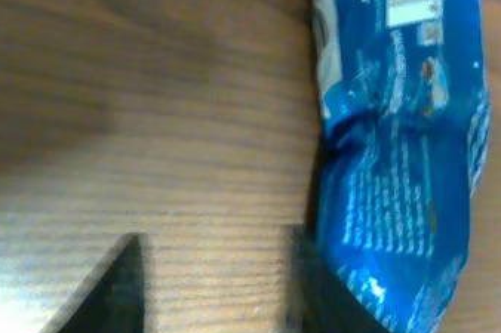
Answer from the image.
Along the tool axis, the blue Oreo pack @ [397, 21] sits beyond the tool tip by 5.6 cm.
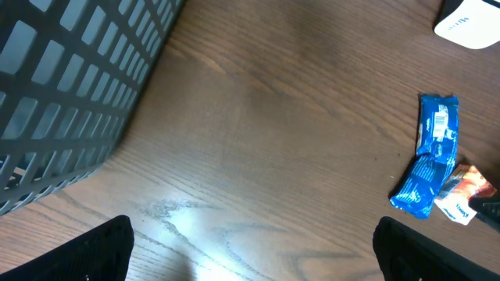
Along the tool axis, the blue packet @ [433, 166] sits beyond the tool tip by 24.3 cm.
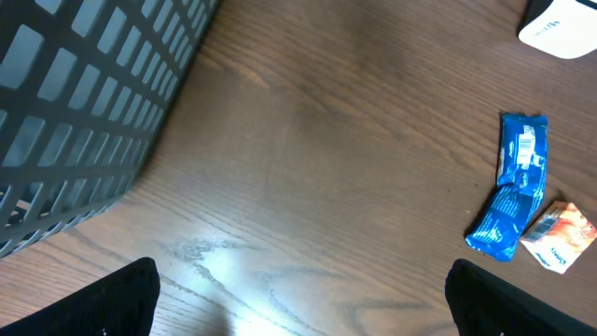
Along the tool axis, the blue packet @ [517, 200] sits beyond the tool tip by 24.6 cm.
